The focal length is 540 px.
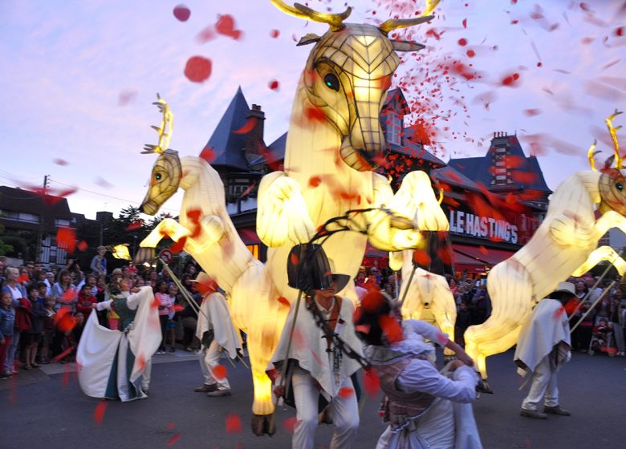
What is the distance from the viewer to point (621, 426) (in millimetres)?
6027

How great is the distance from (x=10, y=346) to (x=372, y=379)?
6970mm

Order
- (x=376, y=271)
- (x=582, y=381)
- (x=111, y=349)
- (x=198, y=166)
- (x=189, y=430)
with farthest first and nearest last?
(x=376, y=271) > (x=582, y=381) > (x=111, y=349) > (x=189, y=430) > (x=198, y=166)

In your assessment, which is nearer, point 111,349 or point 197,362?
point 111,349

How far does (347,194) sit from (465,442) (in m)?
1.62

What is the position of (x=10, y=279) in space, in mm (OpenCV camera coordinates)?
(-4652, 846, 8375)

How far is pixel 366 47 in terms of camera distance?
310 cm

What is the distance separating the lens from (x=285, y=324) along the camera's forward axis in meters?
3.55

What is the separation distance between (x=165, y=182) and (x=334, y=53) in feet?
6.21

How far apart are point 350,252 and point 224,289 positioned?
1378 millimetres

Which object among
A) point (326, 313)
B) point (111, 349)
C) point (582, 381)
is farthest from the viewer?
point (582, 381)

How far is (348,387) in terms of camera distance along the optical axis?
3.61 m

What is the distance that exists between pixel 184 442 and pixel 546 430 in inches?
147

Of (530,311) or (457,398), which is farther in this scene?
(530,311)

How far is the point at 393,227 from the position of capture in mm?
2889

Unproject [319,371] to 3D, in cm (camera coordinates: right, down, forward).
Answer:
(4, 92, 341)

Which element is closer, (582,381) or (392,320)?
(392,320)

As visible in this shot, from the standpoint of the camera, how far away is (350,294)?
12.8 ft

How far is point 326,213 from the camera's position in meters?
3.53

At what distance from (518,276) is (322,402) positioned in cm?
313

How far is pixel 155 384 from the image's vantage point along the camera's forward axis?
27.1 feet

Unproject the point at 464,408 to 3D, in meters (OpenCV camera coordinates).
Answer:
(0.78, 0.94, 2.79)

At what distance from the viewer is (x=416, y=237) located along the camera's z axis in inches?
115
